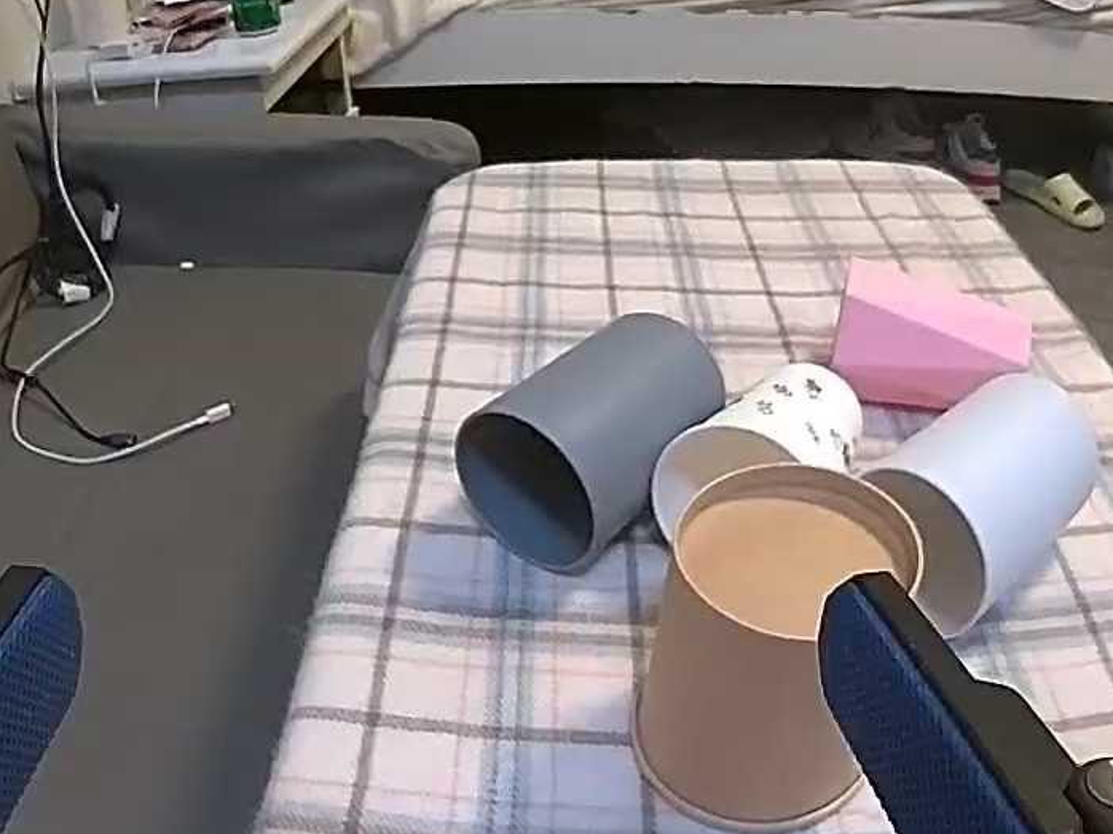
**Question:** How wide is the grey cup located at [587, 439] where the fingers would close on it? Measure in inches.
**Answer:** It measures about 2.8 in.

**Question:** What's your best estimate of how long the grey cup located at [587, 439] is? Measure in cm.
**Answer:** 11.7 cm end to end.

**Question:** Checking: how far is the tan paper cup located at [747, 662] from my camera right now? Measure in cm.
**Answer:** Somewhere near 24.0 cm.

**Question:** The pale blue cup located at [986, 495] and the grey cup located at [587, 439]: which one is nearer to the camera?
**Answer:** The pale blue cup is the nearer one.

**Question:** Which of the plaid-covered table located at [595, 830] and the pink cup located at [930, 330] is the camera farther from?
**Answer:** The pink cup, by depth.

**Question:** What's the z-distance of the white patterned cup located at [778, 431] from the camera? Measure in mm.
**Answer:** Roughly 335 mm.

